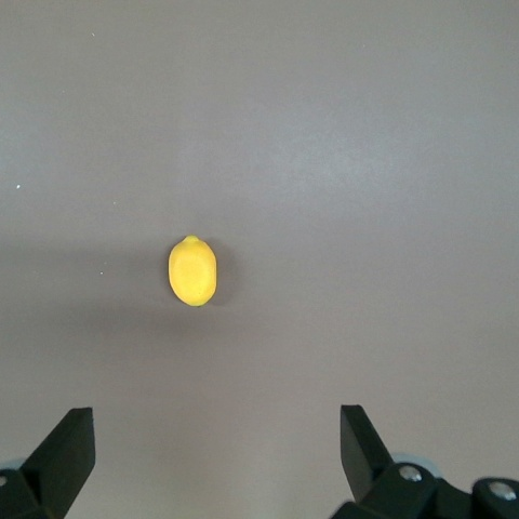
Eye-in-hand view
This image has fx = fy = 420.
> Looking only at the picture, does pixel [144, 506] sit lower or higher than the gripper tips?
Lower.
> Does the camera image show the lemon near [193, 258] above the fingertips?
Yes.
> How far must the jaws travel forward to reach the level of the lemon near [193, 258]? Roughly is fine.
36cm.
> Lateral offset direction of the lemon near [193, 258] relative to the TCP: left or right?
Left.
